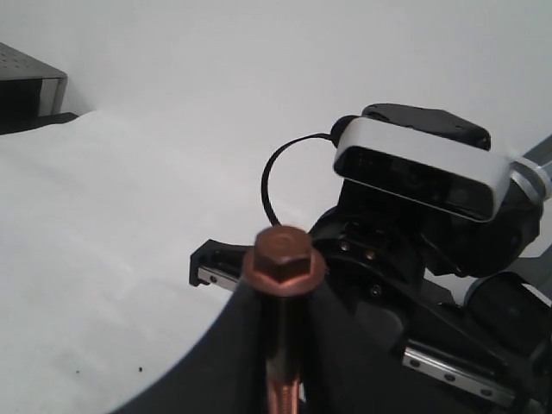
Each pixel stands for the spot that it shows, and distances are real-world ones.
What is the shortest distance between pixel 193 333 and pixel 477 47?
0.59 metres

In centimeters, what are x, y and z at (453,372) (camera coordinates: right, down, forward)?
(7.5, 7.8, 18.2)

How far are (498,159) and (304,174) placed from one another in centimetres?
60.9

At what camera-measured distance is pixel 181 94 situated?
2.576 feet

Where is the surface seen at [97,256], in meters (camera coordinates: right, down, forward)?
(-0.195, 0.074, 0.464)

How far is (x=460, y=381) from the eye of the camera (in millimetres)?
182

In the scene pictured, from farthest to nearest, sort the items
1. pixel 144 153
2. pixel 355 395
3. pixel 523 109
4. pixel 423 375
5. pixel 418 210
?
pixel 144 153
pixel 523 109
pixel 418 210
pixel 423 375
pixel 355 395

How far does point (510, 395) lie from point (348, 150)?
0.397 ft

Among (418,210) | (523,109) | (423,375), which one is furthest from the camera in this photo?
(523,109)

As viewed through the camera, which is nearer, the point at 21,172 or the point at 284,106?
the point at 21,172

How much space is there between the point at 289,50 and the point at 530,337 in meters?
0.54

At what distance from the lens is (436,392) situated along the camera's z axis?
65 millimetres

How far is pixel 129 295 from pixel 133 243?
92mm

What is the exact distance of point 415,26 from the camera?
678 mm

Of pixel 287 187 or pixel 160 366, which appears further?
pixel 287 187

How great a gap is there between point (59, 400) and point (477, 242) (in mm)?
311

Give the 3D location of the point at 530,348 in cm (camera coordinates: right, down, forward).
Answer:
(22.2, 14.0, 37.6)

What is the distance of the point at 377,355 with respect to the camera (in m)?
0.08

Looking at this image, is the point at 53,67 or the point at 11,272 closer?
the point at 11,272

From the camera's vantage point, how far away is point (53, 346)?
34.6 cm

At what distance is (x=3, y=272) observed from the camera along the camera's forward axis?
39.4 cm

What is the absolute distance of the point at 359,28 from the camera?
694 mm

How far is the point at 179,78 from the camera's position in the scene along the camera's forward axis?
77.6cm
